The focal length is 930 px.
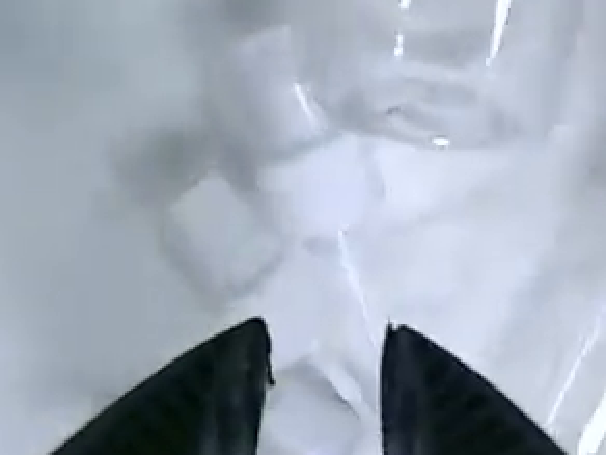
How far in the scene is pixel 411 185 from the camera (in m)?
0.20

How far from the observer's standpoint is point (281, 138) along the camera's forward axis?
196 millimetres

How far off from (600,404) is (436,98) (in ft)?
0.27

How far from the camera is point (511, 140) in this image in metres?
0.19

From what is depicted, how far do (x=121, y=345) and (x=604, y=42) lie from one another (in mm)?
124

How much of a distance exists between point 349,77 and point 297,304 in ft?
0.17

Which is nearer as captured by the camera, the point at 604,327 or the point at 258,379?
the point at 258,379

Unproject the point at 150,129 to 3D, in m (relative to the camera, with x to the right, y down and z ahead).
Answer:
(-0.032, -0.020, 0.197)

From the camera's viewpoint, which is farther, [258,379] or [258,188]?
[258,188]

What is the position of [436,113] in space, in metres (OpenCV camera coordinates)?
(0.027, -0.023, 0.191)

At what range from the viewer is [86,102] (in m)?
0.20

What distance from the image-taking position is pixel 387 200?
0.20 metres

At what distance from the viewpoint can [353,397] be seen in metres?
0.22

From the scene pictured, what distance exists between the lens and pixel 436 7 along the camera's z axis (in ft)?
0.60

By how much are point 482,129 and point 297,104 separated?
38mm

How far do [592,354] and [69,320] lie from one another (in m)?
0.12

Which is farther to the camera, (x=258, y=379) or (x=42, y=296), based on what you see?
(x=42, y=296)

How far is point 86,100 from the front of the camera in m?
0.20

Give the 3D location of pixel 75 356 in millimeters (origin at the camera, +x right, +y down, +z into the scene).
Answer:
(-53, 30, 219)

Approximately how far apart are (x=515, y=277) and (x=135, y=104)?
0.09 meters

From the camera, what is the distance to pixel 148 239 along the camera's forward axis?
20.6 cm
